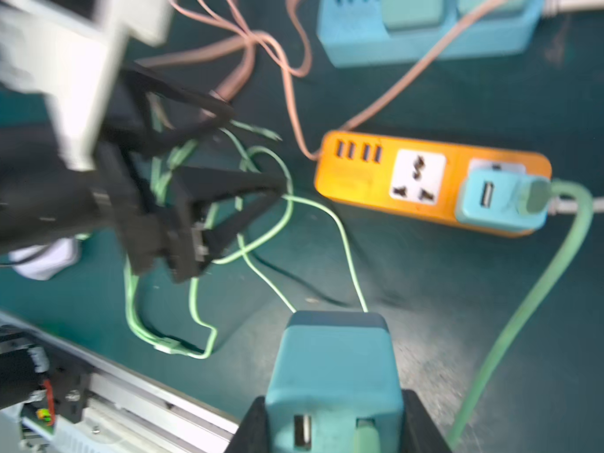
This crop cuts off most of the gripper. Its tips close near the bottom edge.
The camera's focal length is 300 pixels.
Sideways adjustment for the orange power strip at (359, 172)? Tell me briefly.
Best guess: 2.5 cm to the right.
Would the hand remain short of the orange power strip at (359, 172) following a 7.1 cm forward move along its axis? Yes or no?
yes
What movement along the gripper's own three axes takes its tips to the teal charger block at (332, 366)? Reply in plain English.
0.2 cm to the right, 1.7 cm up and 0.4 cm forward, relative to the hand.
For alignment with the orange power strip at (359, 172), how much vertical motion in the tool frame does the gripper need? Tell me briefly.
Estimate: 3.5 cm up.
